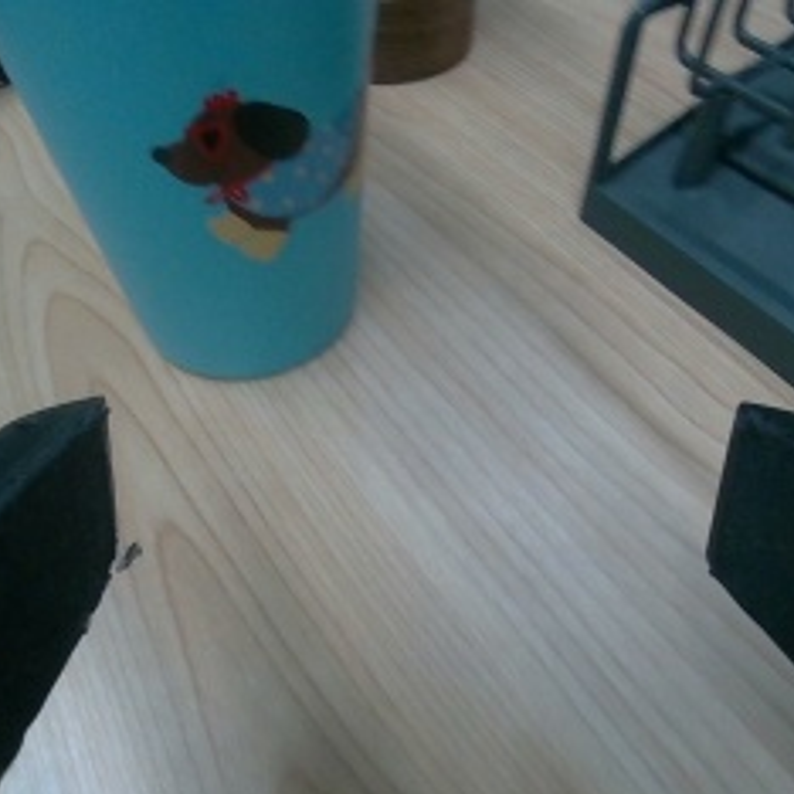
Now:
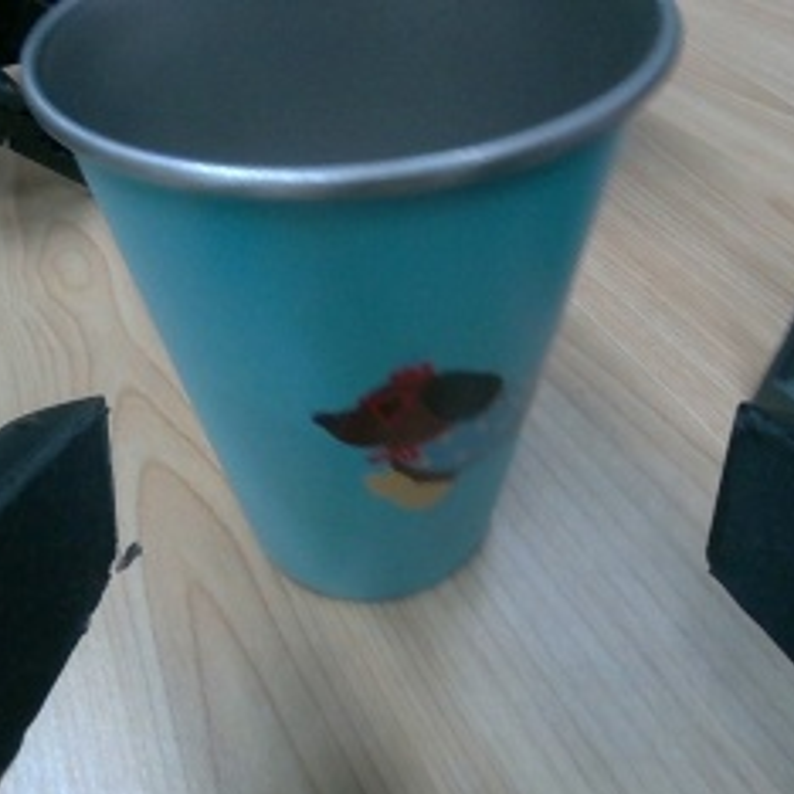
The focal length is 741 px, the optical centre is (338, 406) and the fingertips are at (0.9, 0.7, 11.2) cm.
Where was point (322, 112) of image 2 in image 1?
out of view
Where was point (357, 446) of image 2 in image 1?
[194, 184]
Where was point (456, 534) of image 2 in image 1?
[313, 303]
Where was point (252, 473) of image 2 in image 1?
[122, 239]
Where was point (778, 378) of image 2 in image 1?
[596, 182]
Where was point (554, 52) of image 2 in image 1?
out of view
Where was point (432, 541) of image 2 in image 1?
[291, 306]
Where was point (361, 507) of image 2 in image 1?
[213, 259]
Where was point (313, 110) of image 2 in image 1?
out of view
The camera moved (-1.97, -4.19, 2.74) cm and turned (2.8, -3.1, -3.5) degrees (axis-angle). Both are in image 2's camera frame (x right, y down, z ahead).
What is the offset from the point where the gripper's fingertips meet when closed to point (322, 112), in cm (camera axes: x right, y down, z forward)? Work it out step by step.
In image 1: out of view, so can't triangulate
Estimated depth ~ 14.2 cm
Right of the camera = (x - centre x) * depth / focal length = (322 - 338) * 14.2 / 741 = -0.3 cm
Down from the camera = (y - centre y) * depth / focal length = (112 - 406) * 14.2 / 741 = -5.6 cm
Offset = (right, down, depth) - fingertips = (-0.3, -5.6, 14.2) - (0.9, 0.7, 11.2) = (-1.2, -6.3, 3.0) cm
If I closed now, would that point be between the fingertips? no
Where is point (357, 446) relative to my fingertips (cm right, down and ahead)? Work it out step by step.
In image 1: (194, 184)
Lens distortion: small
Corrected for the turn = (194, 184) rotated by (-2.8, 3.1, 3.5) degrees = (249, 218)
Parallax in y = 218 - 446 = -228 px
Pixels from centre = 218 - 406 = -188 px
Depth = (focal length * move down - pixels from centre * move ahead) / parallax = (741 * (-4.19) - (-188) * 2.74) / (-228) = (-3104.79 - (-515.12)) / (-228) = -2589.67 / (-228) = 11.4 cm
Right of the camera = (x - centre x) * depth / focal length = (357 - 338) * 11.4 / 741 = 0.3 cm
Down from the camera = (y - centre y) * depth / focal length = (446 - 406) * 11.4 / 741 = 0.6 cm
Offset = (right, down, depth) - fingertips = (0.3, 0.6, 11.4) - (0.9, 0.7, 11.2) = (-0.6, -0.1, 0.2) cm
If I closed now, would that point be between the fingertips? yes
